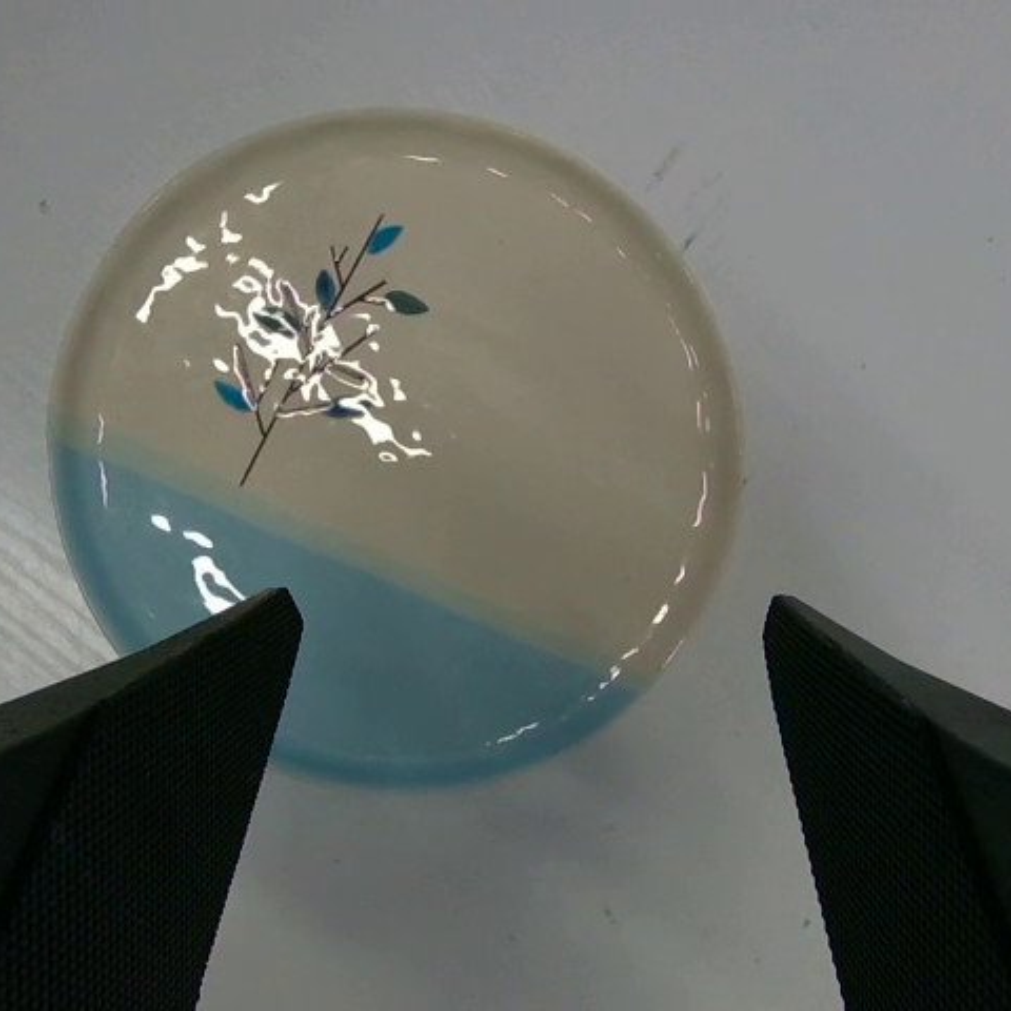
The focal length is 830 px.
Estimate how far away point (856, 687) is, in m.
0.104
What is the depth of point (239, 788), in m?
0.125
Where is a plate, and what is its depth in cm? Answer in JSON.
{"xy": [390, 369], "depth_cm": 25.5}
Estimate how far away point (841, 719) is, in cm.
11.0
